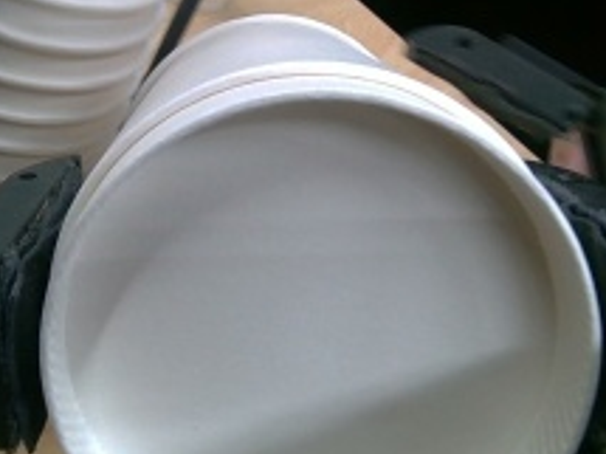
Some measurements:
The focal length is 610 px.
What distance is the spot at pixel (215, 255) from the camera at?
3.2 inches from the camera.
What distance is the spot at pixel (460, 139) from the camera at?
3.0 inches from the camera.
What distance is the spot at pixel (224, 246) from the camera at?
3.2 inches from the camera.
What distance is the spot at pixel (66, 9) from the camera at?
5.8 inches from the camera.
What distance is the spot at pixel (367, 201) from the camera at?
3.2 inches from the camera.
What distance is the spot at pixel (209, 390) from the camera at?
3.4 inches from the camera.
